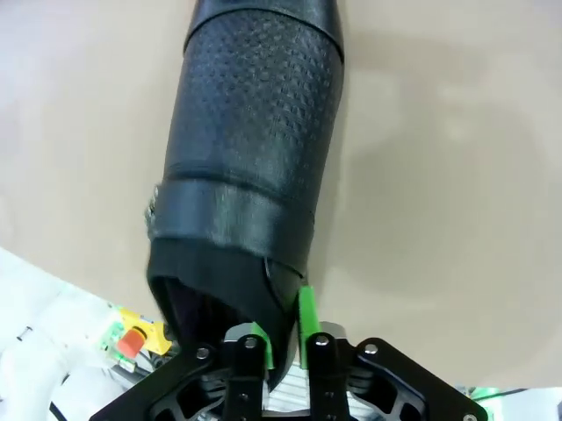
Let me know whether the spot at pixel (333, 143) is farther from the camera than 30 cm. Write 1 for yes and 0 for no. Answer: 0
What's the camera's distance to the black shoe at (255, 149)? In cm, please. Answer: about 10.6 cm
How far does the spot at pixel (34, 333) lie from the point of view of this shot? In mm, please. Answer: about 383 mm
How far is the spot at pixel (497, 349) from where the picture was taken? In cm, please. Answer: about 20.5 cm
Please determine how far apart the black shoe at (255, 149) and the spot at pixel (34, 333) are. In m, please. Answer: about 0.527 m
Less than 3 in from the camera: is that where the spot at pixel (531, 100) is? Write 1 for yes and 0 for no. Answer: 0
